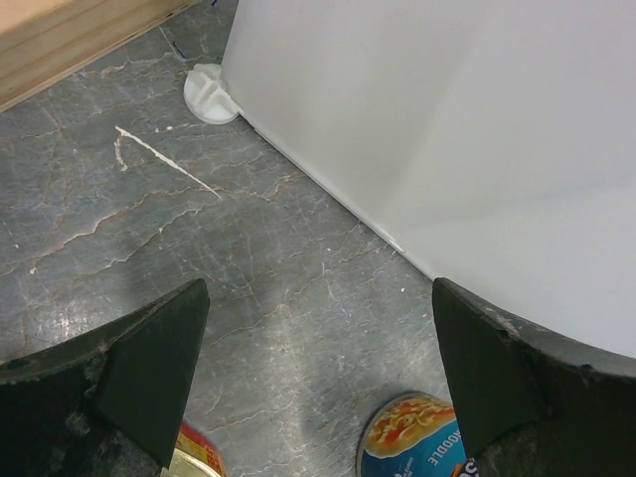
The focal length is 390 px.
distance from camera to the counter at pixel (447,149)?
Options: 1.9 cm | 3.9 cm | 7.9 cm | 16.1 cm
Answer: 16.1 cm
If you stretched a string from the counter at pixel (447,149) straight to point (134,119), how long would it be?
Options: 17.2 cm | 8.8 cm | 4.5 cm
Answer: 17.2 cm
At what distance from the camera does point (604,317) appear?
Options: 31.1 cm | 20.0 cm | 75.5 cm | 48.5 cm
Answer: 20.0 cm
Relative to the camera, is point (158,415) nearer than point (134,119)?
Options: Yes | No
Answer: Yes
